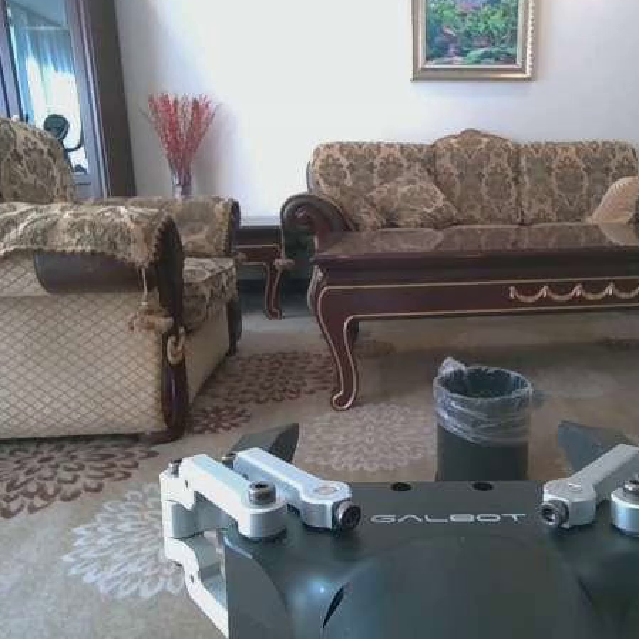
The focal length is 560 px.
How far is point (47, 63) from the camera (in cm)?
308.9
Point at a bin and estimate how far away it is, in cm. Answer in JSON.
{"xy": [484, 417], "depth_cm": 121.0}
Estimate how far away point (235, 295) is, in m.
2.350
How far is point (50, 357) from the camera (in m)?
1.479
